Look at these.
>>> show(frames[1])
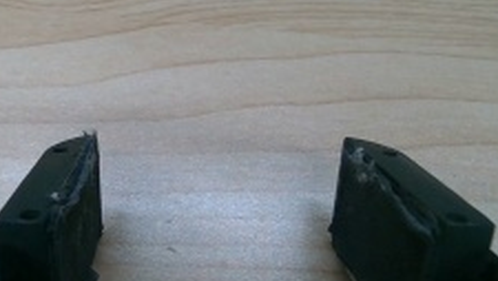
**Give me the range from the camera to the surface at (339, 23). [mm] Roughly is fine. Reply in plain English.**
Roughly 148 mm from the viewpoint.

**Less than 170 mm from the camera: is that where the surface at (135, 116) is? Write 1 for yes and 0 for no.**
1

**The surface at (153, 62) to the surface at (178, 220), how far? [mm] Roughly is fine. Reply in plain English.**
It's about 47 mm.

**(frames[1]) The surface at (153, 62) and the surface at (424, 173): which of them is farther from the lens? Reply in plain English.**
Probably the surface at (153, 62).

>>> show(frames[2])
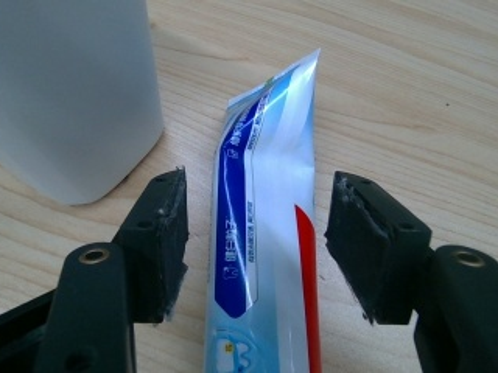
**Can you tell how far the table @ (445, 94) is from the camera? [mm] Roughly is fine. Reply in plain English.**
209 mm.

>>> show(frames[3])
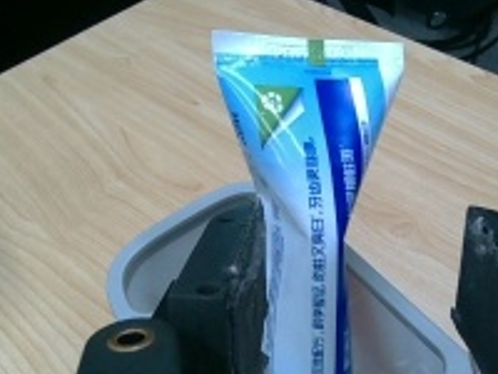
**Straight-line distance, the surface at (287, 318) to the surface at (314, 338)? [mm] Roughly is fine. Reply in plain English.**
About 10 mm.

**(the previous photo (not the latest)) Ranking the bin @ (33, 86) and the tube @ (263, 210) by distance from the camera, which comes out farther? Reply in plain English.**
The tube.

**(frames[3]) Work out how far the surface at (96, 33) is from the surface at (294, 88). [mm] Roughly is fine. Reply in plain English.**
Roughly 435 mm in a straight line.

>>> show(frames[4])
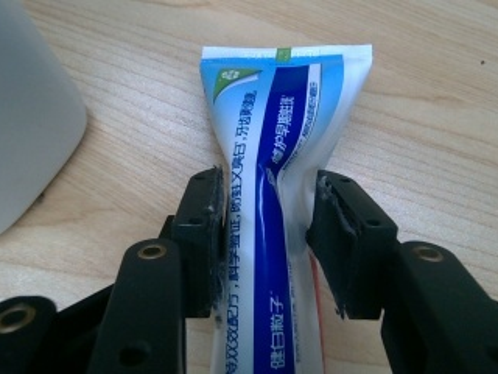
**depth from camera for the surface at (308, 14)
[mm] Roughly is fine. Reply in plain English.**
I'd say 148 mm.

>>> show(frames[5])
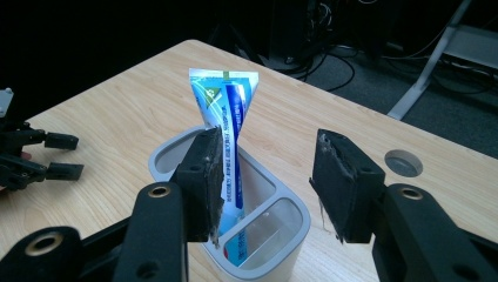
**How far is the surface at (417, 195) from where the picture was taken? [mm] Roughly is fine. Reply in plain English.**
Close to 69 mm.

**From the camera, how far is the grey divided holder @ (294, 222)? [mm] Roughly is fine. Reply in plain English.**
Approximately 205 mm.

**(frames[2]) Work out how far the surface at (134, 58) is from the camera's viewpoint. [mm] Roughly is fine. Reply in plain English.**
The surface at (134, 58) sits about 122 mm away.

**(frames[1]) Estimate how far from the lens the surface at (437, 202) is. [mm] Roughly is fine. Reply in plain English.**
The depth is 76 mm.

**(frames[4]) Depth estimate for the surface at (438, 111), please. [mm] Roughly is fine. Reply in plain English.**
Roughly 140 mm.

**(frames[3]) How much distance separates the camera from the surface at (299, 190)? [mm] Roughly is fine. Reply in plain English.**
Its depth is about 144 mm.

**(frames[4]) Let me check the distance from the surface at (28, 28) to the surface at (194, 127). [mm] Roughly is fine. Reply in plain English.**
The distance is about 61 mm.

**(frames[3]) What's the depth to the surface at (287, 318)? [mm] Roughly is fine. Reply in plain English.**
Roughly 159 mm.

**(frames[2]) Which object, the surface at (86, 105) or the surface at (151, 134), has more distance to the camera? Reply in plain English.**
The surface at (151, 134) is farther.

